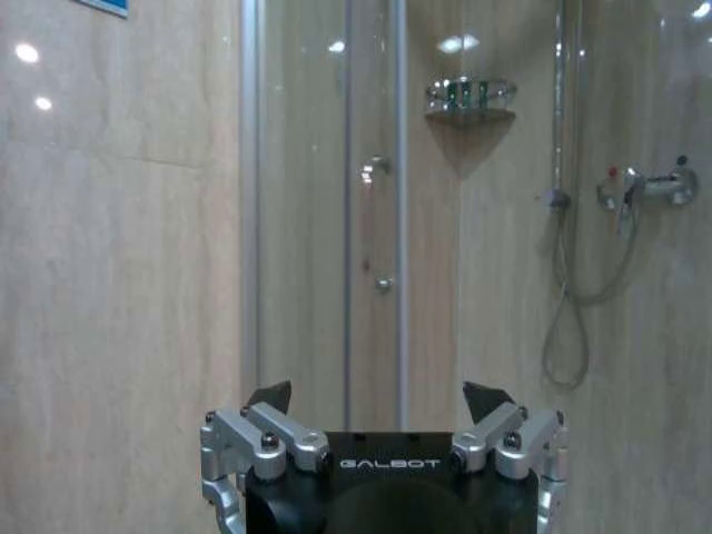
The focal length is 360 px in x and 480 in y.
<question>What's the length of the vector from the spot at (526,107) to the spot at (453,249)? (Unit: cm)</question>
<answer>Around 43.7 centimeters</answer>
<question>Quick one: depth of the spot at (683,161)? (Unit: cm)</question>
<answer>Around 89.2 centimeters</answer>
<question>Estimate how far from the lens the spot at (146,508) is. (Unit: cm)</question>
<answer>Around 77.1 centimeters</answer>
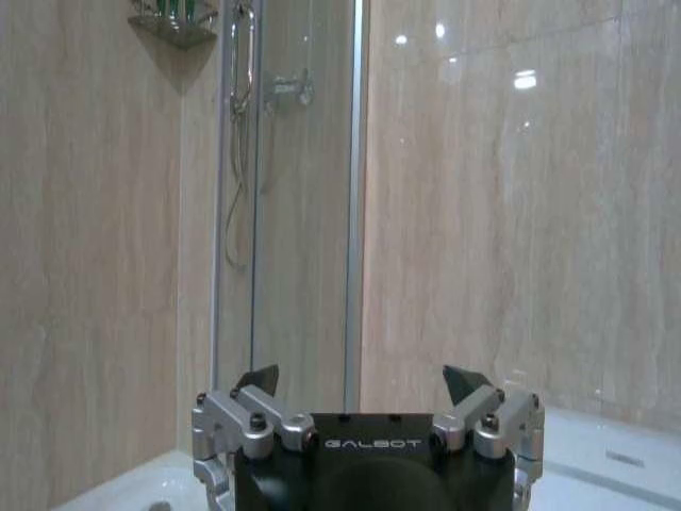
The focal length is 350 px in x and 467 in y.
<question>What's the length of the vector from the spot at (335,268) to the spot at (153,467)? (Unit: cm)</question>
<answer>Around 100.4 centimeters</answer>
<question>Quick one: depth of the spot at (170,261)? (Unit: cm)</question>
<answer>Around 142.5 centimeters</answer>
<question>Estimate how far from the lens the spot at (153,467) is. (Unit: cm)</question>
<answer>Around 136.8 centimeters</answer>
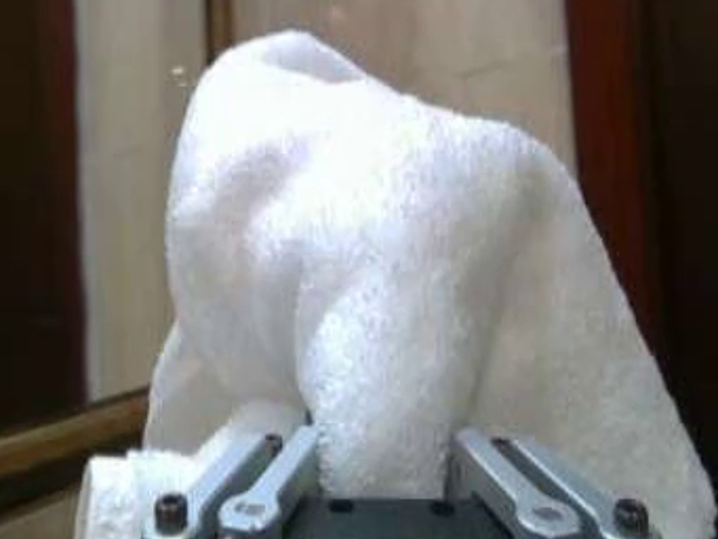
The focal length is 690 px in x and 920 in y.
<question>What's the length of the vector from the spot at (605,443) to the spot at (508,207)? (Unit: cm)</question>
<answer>Around 6.5 centimeters</answer>
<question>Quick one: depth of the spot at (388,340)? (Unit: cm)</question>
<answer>Around 18.6 centimeters</answer>
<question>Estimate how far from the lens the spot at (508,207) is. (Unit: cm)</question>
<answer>Around 20.9 centimeters</answer>
